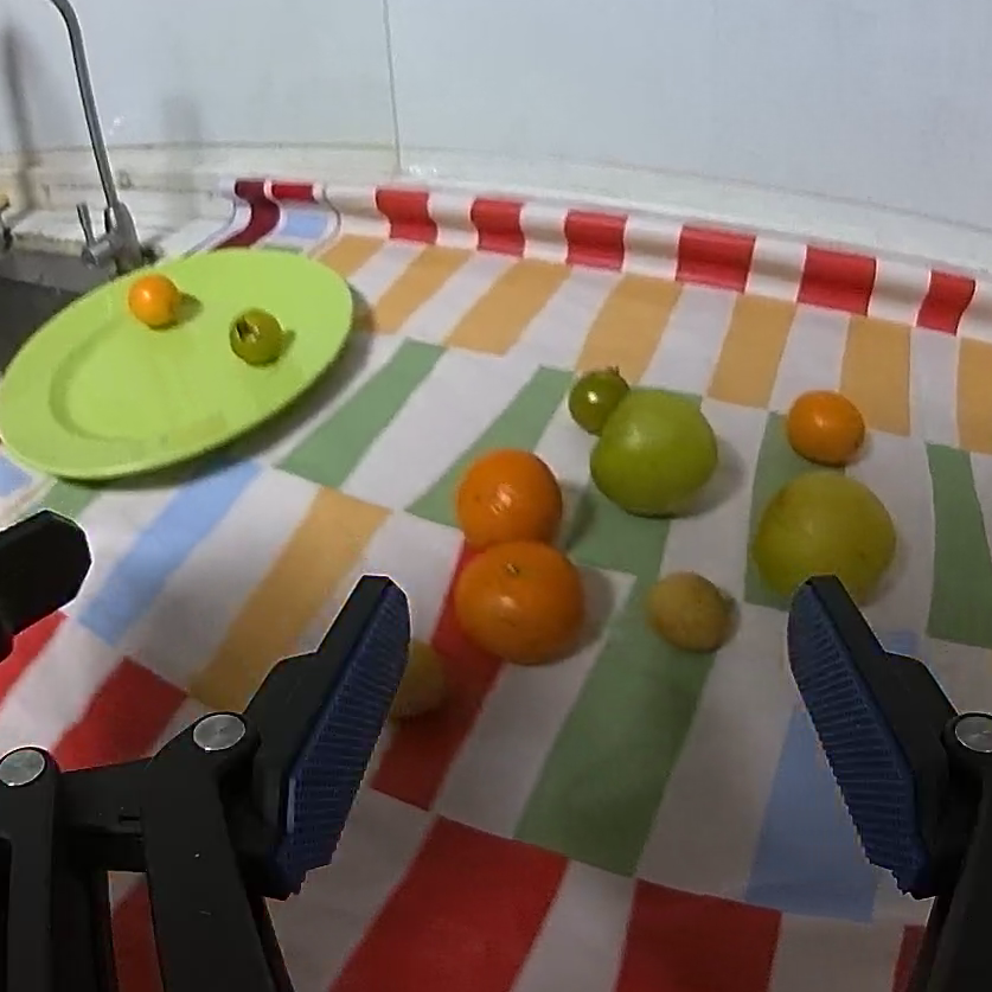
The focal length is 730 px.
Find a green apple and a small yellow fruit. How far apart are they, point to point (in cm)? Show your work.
Green apple: at (654, 453), depth ≈ 26.7 cm
Small yellow fruit: at (690, 609), depth ≈ 23.0 cm
Gap in the image plane ≈ 4.9 cm
Depth gap = 26.7 - 23.0 = 3.7 cm
Straight-line distance = sqrt(gap in the image plane^2 + depth gap^2) = sqrt(4.9^2 + 3.7^2) = 6.1 cm
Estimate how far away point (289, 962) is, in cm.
14.3
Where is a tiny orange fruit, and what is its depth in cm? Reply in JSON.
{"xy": [153, 299], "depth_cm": 37.6}
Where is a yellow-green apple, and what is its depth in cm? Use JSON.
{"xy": [823, 532], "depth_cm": 23.2}
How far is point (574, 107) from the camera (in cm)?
42.6
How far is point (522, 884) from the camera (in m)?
0.17
